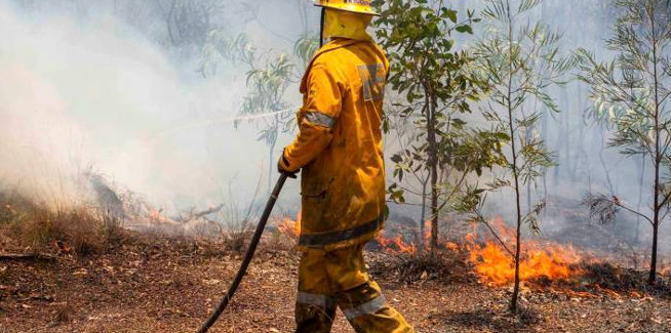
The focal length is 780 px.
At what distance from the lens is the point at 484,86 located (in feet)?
18.6

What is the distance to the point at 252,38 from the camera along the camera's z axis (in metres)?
13.6

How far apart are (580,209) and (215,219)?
778 centimetres

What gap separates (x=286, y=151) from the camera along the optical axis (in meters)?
3.77

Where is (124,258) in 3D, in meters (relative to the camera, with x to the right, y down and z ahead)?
(-1.69, 0.74, 6.22)

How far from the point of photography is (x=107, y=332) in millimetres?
4713

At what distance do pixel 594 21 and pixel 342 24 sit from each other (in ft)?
40.5

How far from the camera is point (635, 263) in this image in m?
7.07

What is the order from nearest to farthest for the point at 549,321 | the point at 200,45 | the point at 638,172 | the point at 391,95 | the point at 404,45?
1. the point at 549,321
2. the point at 404,45
3. the point at 391,95
4. the point at 200,45
5. the point at 638,172

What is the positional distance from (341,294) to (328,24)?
135 centimetres

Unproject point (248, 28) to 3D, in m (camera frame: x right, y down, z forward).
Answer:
(-1.52, -2.43, 13.71)

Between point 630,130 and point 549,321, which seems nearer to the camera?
point 549,321

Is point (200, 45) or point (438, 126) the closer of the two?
point (438, 126)

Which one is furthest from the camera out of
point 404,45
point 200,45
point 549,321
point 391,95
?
point 200,45

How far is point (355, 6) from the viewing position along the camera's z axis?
12.7ft

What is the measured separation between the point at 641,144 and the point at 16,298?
5.02 metres

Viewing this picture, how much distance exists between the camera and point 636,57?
6473 millimetres

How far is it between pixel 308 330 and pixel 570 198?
12852 millimetres

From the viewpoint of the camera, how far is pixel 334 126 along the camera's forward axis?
3.78 meters

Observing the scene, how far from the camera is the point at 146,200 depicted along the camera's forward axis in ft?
30.0

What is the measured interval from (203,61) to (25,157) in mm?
4670

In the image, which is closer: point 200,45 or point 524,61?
point 524,61

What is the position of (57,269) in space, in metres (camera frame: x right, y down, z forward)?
(-2.09, 0.78, 5.81)
